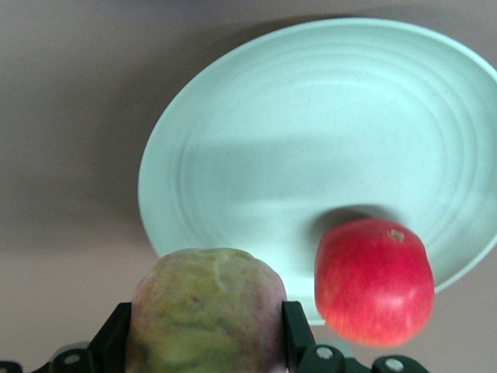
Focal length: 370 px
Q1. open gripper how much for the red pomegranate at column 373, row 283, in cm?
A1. The breadth of the red pomegranate at column 373, row 283 is about 6.7 cm.

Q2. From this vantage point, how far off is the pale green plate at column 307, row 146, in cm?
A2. The pale green plate at column 307, row 146 has a depth from the camera of 22.5 cm.

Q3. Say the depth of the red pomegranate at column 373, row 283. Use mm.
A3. The red pomegranate at column 373, row 283 lies at roughly 202 mm from the camera.

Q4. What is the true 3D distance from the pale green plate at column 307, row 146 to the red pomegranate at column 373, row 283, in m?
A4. In the real scene, the pale green plate at column 307, row 146 and the red pomegranate at column 373, row 283 are separated by 0.088 m, point to point.

